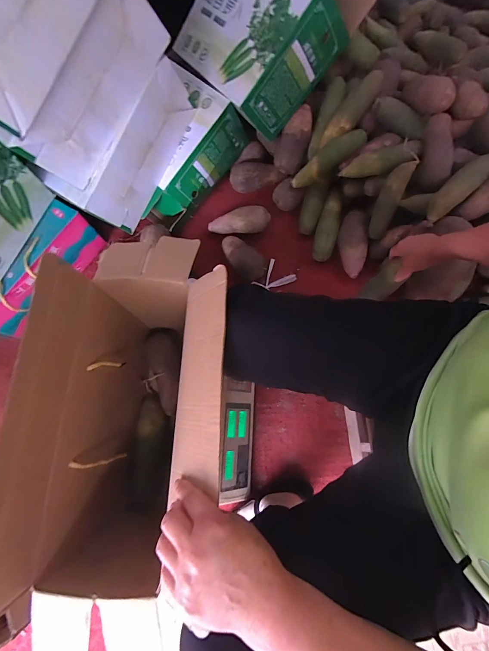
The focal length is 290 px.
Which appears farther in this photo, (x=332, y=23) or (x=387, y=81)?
(x=387, y=81)

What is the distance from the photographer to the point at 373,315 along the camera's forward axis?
1.279 feet

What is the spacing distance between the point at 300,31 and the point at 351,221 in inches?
15.84

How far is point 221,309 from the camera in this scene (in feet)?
1.032

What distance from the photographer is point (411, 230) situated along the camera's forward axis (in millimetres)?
713

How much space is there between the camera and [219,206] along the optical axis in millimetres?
840

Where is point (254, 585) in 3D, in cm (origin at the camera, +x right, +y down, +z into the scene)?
(0.8, 20.2, 22.6)

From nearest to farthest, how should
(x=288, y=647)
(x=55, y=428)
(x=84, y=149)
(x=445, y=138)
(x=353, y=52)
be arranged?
(x=288, y=647) < (x=55, y=428) < (x=84, y=149) < (x=445, y=138) < (x=353, y=52)

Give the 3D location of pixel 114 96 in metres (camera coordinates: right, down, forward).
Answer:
(-0.251, -0.443, 0.573)

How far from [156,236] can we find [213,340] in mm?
563

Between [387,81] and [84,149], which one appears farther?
[387,81]

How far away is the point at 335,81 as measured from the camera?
719 mm

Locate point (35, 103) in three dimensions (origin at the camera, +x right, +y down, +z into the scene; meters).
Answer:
(-0.333, -0.355, 0.477)

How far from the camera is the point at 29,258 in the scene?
2.196 feet

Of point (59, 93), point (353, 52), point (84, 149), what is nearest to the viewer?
point (59, 93)

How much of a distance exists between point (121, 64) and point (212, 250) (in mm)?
391

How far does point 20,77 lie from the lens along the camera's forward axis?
444mm

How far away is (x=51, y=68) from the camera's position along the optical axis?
47.2cm

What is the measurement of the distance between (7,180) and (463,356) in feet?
2.791

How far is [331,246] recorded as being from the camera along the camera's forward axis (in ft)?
2.522

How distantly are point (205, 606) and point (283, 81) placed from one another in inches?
34.77

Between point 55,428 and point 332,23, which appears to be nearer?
point 55,428

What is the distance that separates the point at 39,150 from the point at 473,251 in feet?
2.497
